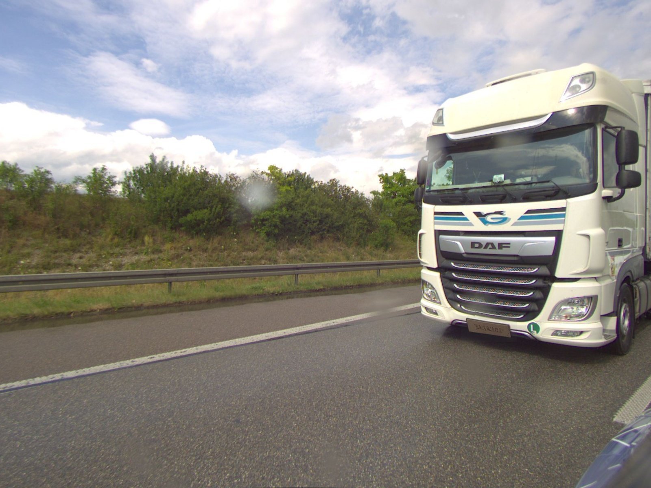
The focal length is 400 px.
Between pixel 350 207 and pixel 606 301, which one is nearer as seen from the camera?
pixel 606 301

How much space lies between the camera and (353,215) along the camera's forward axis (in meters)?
26.1

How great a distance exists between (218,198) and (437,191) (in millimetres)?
14117

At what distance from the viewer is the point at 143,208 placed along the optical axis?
17.5 m

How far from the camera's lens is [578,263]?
507 centimetres

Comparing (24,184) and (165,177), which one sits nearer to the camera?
(24,184)

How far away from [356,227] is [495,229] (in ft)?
62.2

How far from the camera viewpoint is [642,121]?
244 inches

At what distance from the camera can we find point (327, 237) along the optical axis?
77.0 ft

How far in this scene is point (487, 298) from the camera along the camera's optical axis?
589 cm

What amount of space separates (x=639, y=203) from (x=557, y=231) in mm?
2153

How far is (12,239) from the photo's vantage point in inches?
508

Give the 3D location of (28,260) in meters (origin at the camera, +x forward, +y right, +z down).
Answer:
(12.58, -9.68, 0.54)

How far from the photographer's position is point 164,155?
18971 mm

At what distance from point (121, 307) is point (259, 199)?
491 inches

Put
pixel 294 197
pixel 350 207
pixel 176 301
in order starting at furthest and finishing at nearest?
pixel 350 207 > pixel 294 197 > pixel 176 301

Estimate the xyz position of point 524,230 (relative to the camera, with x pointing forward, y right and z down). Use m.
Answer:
(5.42, 2.57, -0.17)

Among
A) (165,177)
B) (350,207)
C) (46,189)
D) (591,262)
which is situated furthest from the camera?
(350,207)

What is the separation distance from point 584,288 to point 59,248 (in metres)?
14.6

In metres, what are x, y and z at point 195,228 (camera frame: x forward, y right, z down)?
(17.76, -5.84, -0.65)

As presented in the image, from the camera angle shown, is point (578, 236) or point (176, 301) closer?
point (578, 236)

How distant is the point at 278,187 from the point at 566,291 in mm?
19620

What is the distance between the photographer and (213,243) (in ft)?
58.6
